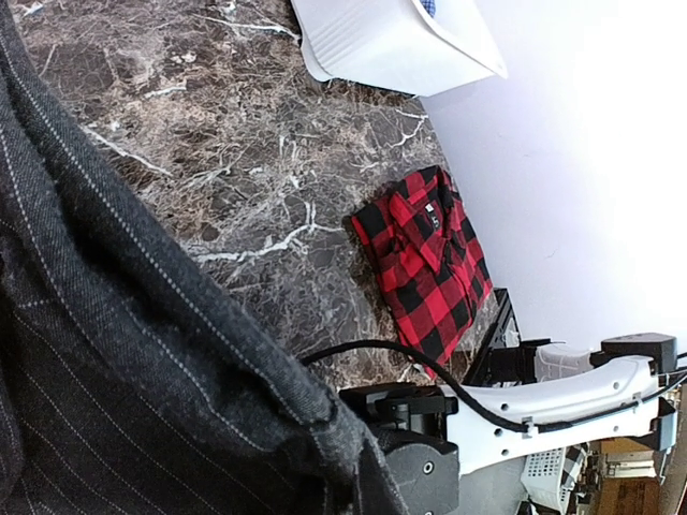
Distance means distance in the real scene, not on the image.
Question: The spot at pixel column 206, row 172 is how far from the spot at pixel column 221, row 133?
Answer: approx 1.7 in

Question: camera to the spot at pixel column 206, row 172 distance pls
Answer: Around 11.5 in.

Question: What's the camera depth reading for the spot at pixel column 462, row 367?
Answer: It's 21.6 in away.

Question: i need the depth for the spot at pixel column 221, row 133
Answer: Maybe 12.2 in.

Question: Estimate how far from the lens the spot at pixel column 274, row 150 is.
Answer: Its depth is about 13.9 in.

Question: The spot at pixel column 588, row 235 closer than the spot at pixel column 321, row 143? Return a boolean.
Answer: False

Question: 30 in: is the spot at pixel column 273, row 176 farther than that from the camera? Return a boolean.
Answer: False

